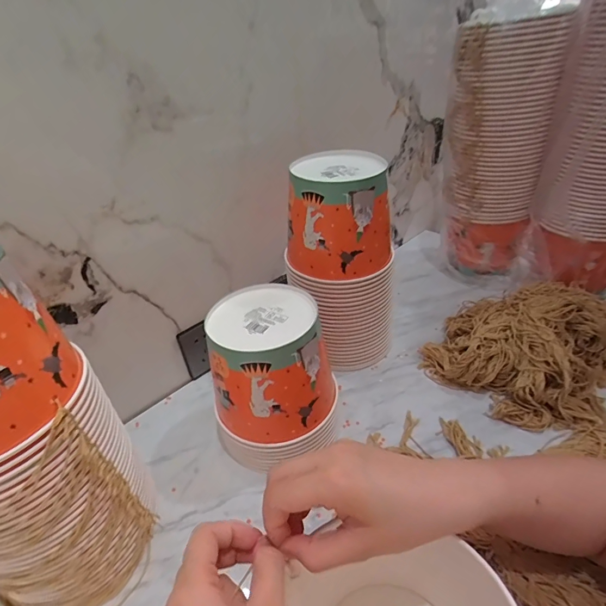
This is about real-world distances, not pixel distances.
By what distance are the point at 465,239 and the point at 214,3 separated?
1.824 ft

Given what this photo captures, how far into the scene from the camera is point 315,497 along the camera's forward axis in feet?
0.844

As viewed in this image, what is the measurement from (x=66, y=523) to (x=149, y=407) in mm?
261

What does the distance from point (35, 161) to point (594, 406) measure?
0.727 metres

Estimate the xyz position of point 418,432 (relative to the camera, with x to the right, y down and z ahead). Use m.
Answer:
(0.152, 0.172, 0.524)

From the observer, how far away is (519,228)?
725 millimetres

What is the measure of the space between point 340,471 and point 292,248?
0.357 m

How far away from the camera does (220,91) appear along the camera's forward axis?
55.4 cm

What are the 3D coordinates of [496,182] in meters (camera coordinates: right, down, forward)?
(0.347, -0.216, 0.708)

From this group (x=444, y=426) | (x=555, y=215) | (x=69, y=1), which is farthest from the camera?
(x=555, y=215)

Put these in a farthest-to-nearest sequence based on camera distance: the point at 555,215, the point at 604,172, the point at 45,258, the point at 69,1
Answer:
1. the point at 555,215
2. the point at 604,172
3. the point at 45,258
4. the point at 69,1

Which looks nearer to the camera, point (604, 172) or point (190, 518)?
point (190, 518)

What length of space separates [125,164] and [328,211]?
24.9 cm

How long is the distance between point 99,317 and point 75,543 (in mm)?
255

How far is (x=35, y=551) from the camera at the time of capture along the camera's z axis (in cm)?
34.2

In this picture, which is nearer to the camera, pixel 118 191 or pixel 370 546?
pixel 370 546

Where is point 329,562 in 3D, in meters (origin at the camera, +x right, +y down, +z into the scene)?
(0.017, 0.172, 0.262)

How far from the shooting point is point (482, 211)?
28.41 inches

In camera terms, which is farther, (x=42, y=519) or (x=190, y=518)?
(x=190, y=518)

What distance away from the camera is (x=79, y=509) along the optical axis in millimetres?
355

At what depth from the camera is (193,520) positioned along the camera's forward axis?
0.462 metres

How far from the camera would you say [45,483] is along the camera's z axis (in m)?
0.320

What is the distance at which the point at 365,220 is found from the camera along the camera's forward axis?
50.5 centimetres
